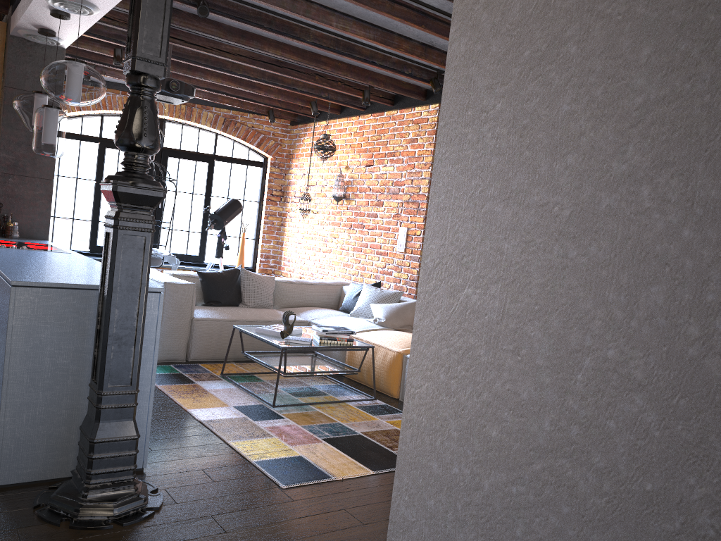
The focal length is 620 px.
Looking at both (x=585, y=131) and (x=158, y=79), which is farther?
(x=158, y=79)

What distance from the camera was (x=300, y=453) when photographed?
3.28 meters

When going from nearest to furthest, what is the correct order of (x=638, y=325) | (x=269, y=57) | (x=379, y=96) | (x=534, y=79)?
(x=638, y=325) → (x=534, y=79) → (x=269, y=57) → (x=379, y=96)

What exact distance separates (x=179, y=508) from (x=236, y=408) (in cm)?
143

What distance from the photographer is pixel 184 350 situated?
5049 mm

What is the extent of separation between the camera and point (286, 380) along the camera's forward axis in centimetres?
484

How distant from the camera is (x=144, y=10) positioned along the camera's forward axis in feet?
7.59

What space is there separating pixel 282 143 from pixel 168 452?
6048 mm

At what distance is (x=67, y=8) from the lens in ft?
12.9

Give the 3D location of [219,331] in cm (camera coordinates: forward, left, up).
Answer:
(518, 117, -47)

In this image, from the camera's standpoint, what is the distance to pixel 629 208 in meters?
0.60

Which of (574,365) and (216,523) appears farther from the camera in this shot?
(216,523)

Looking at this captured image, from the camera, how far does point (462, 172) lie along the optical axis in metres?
0.79

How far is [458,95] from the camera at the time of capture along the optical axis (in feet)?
2.64

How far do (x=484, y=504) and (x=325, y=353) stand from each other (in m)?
4.71

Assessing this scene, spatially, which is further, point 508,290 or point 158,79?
point 158,79

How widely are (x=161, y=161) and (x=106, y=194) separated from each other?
6276mm

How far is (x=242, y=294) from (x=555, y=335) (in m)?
5.34

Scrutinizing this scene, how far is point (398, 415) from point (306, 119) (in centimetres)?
500

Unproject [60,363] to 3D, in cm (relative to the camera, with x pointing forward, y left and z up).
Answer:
(258, 124, -37)

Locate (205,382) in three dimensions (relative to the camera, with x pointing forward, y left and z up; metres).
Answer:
(4.49, 1.12, -0.77)

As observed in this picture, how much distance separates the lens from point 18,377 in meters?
2.50

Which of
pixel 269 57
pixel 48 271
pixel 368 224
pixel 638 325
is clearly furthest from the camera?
pixel 368 224
